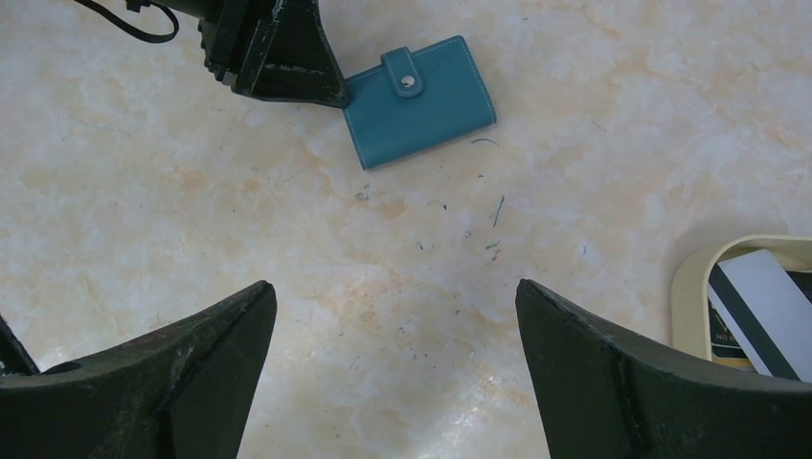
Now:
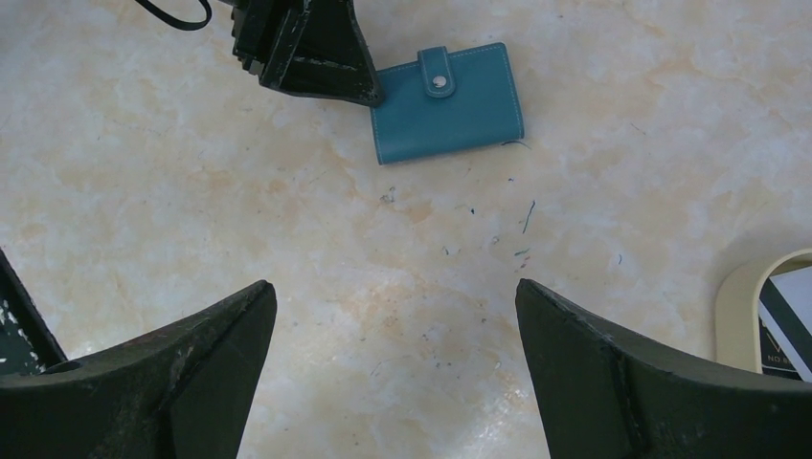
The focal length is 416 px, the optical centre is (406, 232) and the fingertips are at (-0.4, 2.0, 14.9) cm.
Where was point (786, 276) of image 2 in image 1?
[732, 262]
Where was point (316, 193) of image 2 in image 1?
[291, 192]
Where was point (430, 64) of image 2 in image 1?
[395, 65]
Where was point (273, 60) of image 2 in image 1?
[245, 68]
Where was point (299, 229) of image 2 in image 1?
[275, 228]
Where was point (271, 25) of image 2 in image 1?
[242, 36]
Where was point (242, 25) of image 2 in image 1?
[214, 38]
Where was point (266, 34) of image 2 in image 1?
[238, 46]
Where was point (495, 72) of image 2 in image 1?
[461, 69]
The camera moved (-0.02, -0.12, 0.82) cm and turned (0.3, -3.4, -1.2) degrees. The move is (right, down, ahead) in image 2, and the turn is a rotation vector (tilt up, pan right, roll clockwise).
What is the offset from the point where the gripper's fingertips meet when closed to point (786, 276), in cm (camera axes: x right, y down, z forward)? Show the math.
In image 1: (732, 262)
Lens distortion: small
Corrected for the turn = (732, 262) rotated by (-0.3, 3.4, 1.2) degrees = (773, 273)
Disparity in x = 773 - 786 = -13 px
Pixels from centre = 773 - 406 = 367 px
Depth = (focal length * move right - pixels from centre * move ahead) / disparity = (416 * (-0.02) - 367 * 0.82) / (-13) = (-8.32 - 300.94) / (-13) = -309.26 / (-13) = 23.8 cm
Right of the camera ≈ 22.1 cm
Down from the camera ≈ 2.6 cm
From the fingertips = (right, down, depth) - fingertips = (22.1, 2.6, 23.8) - (-0.4, 2.0, 14.9) = (22.5, 0.6, 8.9) cm
Between the fingers? no
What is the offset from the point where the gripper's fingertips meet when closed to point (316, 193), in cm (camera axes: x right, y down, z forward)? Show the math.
In image 1: (291, 192)
Lens distortion: small
Corrected for the turn = (291, 192) rotated by (-0.3, 3.4, 1.2) degrees = (318, 193)
Disparity in x = 318 - 316 = 2 px, too small to triangulate
Depth ≈ 31.2 cm
Right of the camera = (x - centre x) * depth / focal length = (316 - 406) * 31.2 / 416 = -6.8 cm
Down from the camera = (y - centre y) * depth / focal length = (193 - 232) * 31.2 / 416 = -2.9 cm
From the fingertips = (right, down, depth) - fingertips = (-6.8, -2.9, 31.2) - (-0.4, 2.0, 14.9) = (-6.4, -4.9, 16.3) cm
Between the fingers? no
